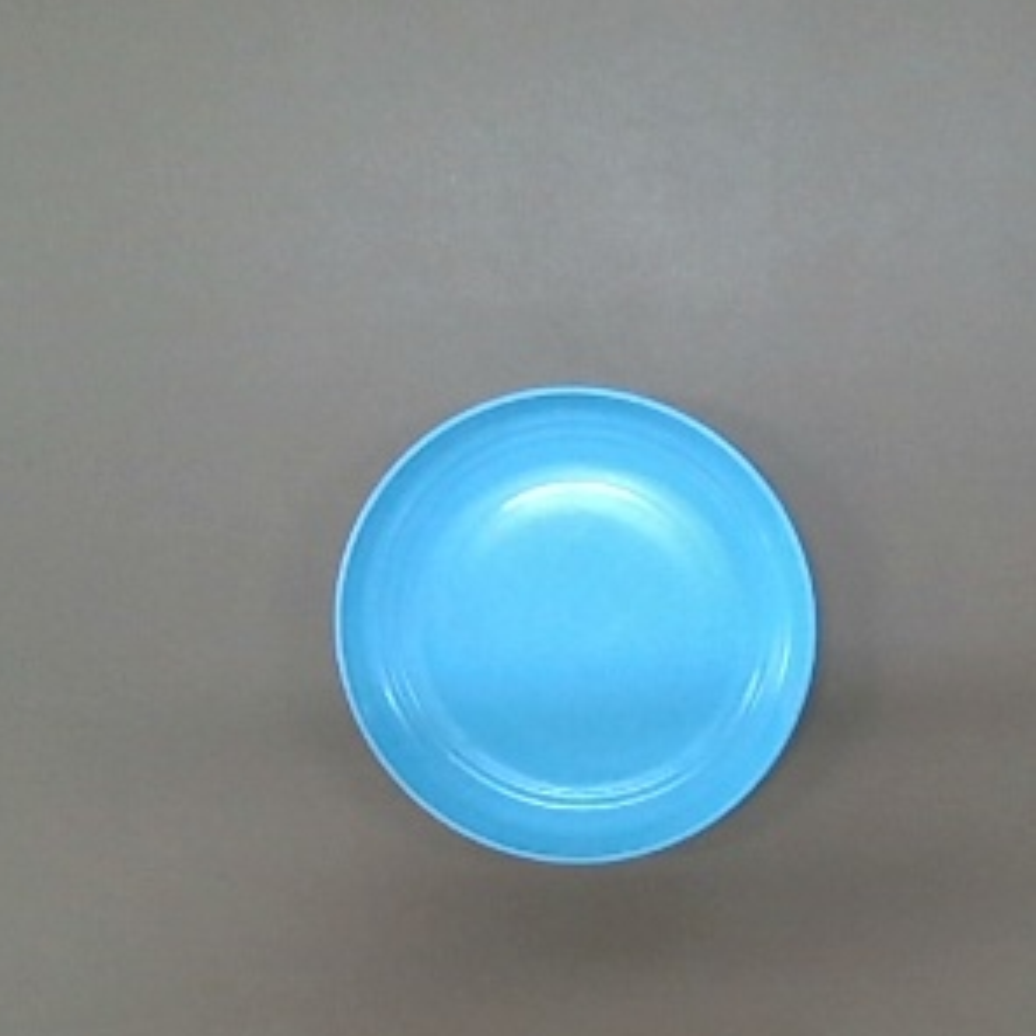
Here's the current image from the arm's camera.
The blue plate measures 19.7cm across.
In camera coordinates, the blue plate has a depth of 57.1cm.
